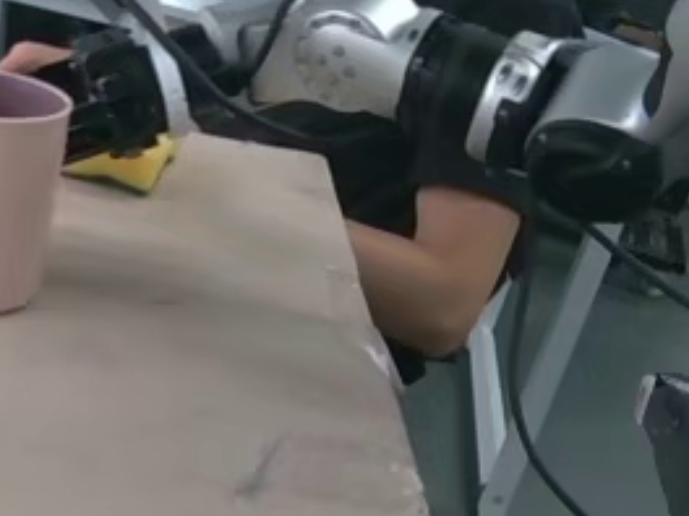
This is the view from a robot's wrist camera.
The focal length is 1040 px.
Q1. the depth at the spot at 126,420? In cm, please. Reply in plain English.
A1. It's 40 cm away.

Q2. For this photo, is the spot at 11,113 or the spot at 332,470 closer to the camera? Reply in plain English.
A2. It looks like the spot at 332,470 is nearer.

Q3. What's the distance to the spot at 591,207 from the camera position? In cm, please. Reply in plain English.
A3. That's 50 cm.

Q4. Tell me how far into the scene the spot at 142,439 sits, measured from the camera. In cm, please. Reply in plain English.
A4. I'd estimate 39 cm.

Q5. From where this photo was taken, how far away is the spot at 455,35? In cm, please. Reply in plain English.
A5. Estimated at 53 cm.

